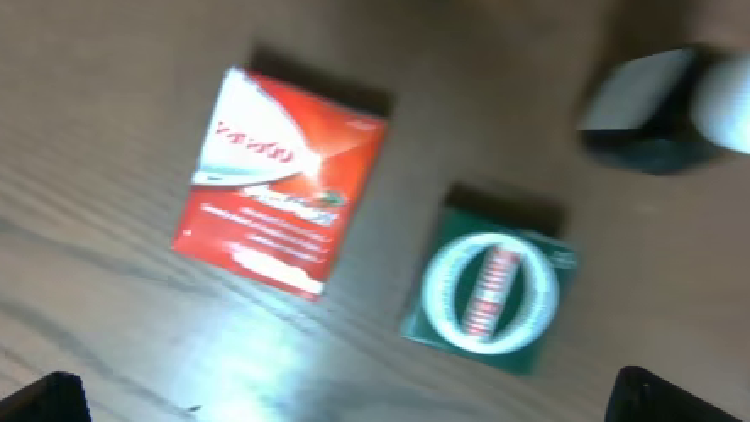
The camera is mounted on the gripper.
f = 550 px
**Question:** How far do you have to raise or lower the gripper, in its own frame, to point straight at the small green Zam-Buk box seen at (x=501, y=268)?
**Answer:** Down by 0.061 m

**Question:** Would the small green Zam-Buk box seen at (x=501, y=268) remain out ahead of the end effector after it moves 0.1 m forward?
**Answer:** Yes

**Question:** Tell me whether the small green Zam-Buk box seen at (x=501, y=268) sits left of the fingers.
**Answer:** No

